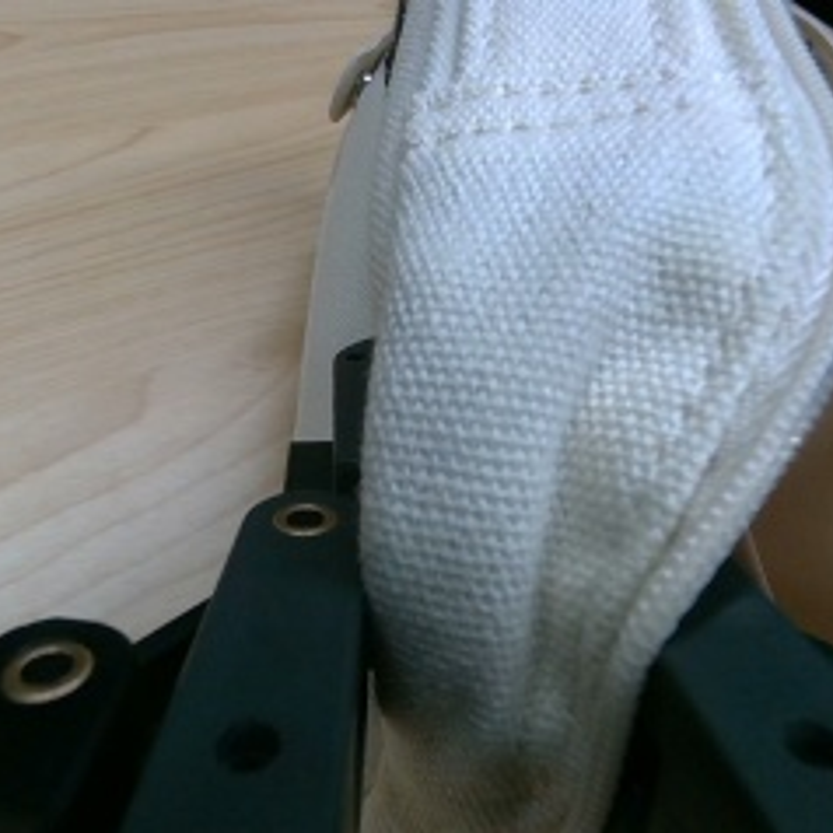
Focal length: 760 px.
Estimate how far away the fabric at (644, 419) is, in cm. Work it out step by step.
True size ≈ 3.8 cm
Edges: (370, 416), (811, 422)
Size in the image = √((811 - 370)² + (422 - 416)²) = 441 px
Depth = focal length × true size / size in the image = 760 × 3.8 / 441 = 6.5 cm
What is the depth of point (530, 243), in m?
0.069
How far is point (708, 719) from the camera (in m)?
0.055
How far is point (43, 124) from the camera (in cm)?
24.3
